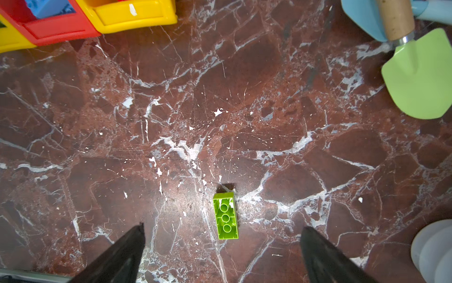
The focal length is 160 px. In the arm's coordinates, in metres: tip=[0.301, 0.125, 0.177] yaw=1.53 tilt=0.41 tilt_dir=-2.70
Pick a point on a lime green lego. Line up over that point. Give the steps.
Lime green lego: at (223, 199)
Spot straight below the gripper: (238, 164)
Error right in the image ≈ -0.022 m
Error up in the image ≈ -0.051 m
Image right, in the arm's axes = (cos(yaw), sin(yaw)) = (cos(1.53), sin(1.53)) = (0.041, 0.999)
Image up, in the arm's axes = (-sin(yaw), cos(yaw)) = (-0.999, 0.041)
Move = error right * image right + error up * image up = -0.022 * (0.041, 0.999) + (-0.051) * (-0.999, 0.041) = (0.050, -0.024) m
Target = tip + move = (0.301, 0.125) + (0.050, -0.024) = (0.351, 0.101) m
Length of the move = sqrt(0.050^2 + (-0.024)^2) = 0.055 m
Lined up before the move (within 0.02 m)? 0.055 >= 0.02, so no
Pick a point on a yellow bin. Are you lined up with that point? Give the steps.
Yellow bin: at (113, 16)
Spot straight below the gripper: (238, 164)
Error right in the image ≈ -0.167 m
Error up in the image ≈ 0.196 m
Image right, in the arm's axes = (cos(yaw), sin(yaw)) = (cos(1.53), sin(1.53)) = (0.041, 0.999)
Image up, in the arm's axes = (-sin(yaw), cos(yaw)) = (-0.999, 0.041)
Move = error right * image right + error up * image up = -0.167 * (0.041, 0.999) + 0.196 * (-0.999, 0.041) = (-0.203, -0.159) m
Target = tip + move = (0.301, 0.125) + (-0.203, -0.159) = (0.098, -0.034) m
Length of the move = sqrt((-0.203)^2 + (-0.159)^2) = 0.258 m
Lined up (within 0.02 m)? 0.258 >= 0.02, so no
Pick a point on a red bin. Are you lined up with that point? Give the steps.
Red bin: at (68, 27)
Spot straight below the gripper: (238, 164)
Error right in the image ≈ -0.246 m
Error up in the image ≈ 0.192 m
Image right, in the arm's axes = (cos(yaw), sin(yaw)) = (cos(1.53), sin(1.53)) = (0.041, 0.999)
Image up, in the arm's axes = (-sin(yaw), cos(yaw)) = (-0.999, 0.041)
Move = error right * image right + error up * image up = -0.246 * (0.041, 0.999) + 0.192 * (-0.999, 0.041) = (-0.202, -0.238) m
Target = tip + move = (0.301, 0.125) + (-0.202, -0.238) = (0.099, -0.113) m
Length of the move = sqrt((-0.202)^2 + (-0.238)^2) = 0.312 m
Lined up (within 0.02 m)? 0.312 >= 0.02, so no
